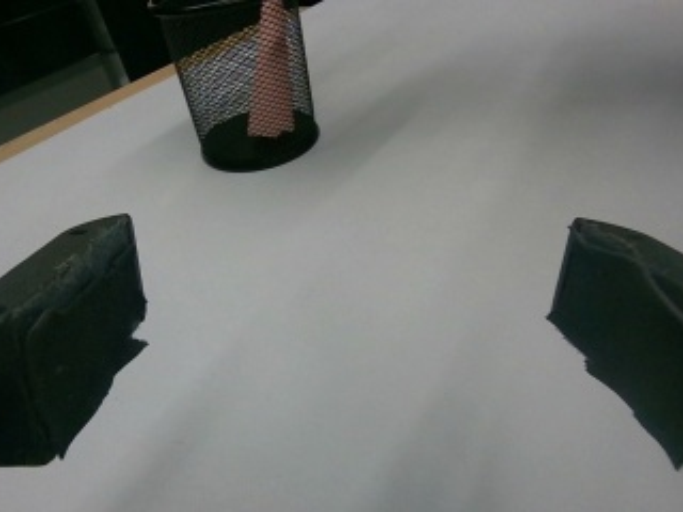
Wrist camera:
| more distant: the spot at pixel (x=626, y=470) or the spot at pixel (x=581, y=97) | The spot at pixel (x=581, y=97) |
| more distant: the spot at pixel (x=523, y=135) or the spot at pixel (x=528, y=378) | The spot at pixel (x=523, y=135) |
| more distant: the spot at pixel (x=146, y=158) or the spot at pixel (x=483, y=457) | The spot at pixel (x=146, y=158) |
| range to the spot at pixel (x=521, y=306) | 188 millimetres |
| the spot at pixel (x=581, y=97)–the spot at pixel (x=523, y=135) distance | 71 millimetres |
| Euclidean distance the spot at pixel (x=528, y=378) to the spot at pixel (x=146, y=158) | 291 millimetres |
